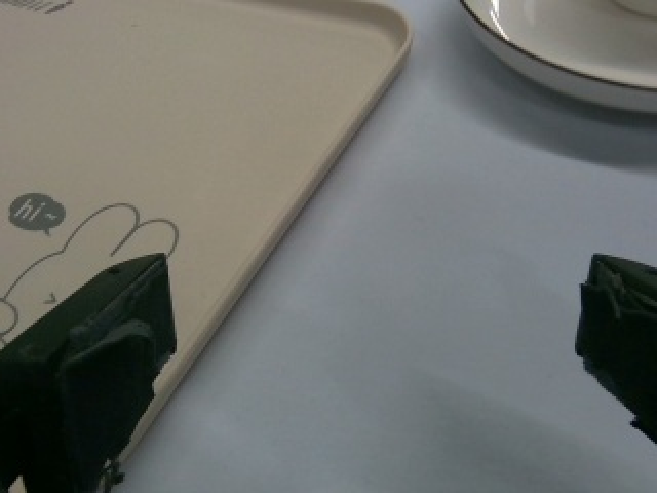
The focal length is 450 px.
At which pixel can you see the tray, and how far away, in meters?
[157,114], 0.229 meters

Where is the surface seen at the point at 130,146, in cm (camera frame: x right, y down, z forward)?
(-9.7, -4.9, 21.8)

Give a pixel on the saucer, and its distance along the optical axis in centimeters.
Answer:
(621, 62), 19.9 centimeters

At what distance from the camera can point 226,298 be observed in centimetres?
15.8

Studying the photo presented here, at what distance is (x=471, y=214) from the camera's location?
0.568 feet

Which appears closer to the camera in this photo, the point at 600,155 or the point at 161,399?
the point at 161,399

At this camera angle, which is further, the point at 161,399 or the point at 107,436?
the point at 161,399

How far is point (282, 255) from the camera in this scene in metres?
0.17

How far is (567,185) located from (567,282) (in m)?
0.04

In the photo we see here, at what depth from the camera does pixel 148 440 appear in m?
0.14

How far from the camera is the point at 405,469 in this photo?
0.420ft

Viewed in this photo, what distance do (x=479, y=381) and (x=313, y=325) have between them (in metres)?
0.06

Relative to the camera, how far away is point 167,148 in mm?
214

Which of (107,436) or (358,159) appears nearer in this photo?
(107,436)

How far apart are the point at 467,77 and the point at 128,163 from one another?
0.553 feet

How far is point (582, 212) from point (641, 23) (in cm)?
11.8

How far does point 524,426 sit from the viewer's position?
13.0 centimetres

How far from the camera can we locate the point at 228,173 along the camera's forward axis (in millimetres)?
198

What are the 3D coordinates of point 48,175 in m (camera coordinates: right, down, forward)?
(-0.135, -0.034, 0.215)
